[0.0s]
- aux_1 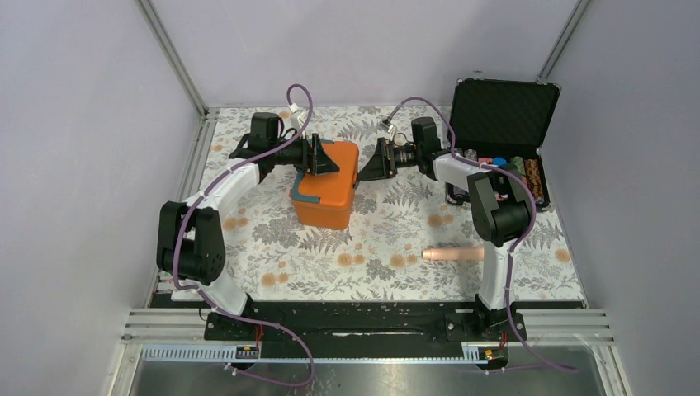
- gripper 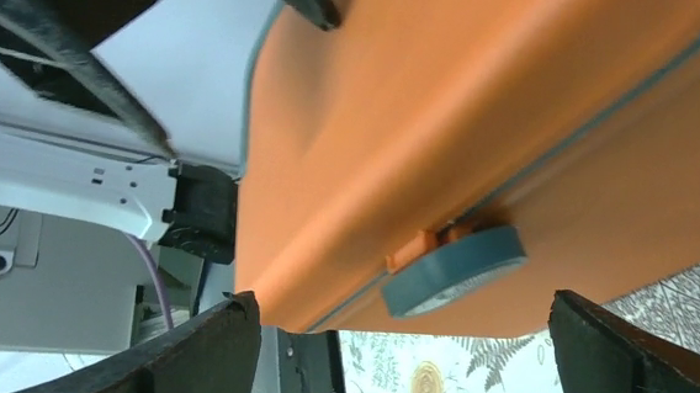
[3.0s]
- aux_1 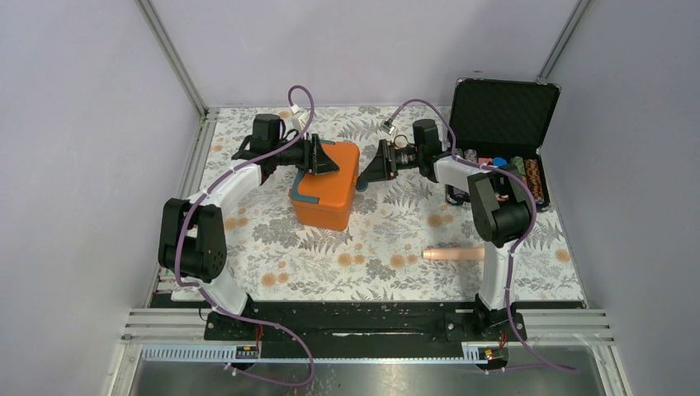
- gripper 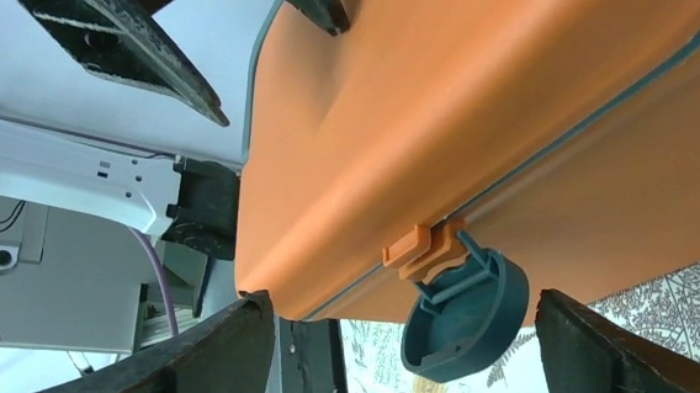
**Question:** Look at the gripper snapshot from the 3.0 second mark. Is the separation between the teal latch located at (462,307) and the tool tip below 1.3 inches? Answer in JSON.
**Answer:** {"result": true}

